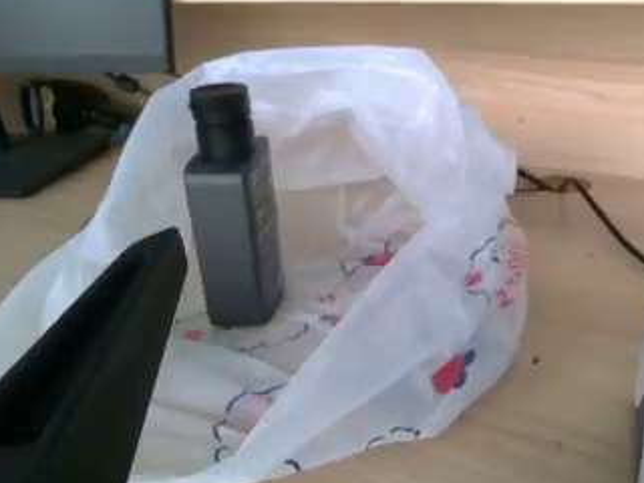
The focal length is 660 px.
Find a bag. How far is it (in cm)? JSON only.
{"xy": [385, 345], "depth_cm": 30.0}
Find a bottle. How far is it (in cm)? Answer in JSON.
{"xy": [228, 170], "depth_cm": 36.4}
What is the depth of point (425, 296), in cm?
31.5
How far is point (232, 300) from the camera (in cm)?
40.1
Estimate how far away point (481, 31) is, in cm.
61.1
